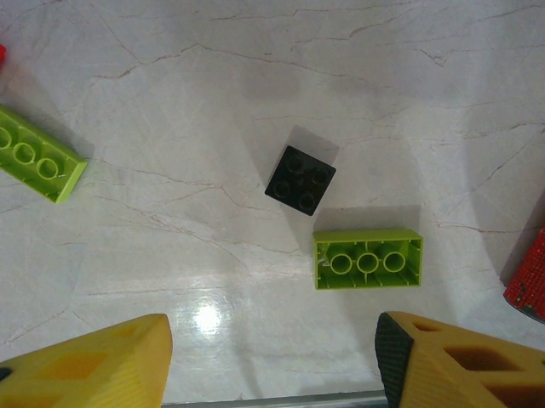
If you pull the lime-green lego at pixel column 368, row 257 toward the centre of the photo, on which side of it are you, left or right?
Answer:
left
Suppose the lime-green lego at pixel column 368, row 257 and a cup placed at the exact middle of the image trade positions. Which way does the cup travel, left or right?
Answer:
right
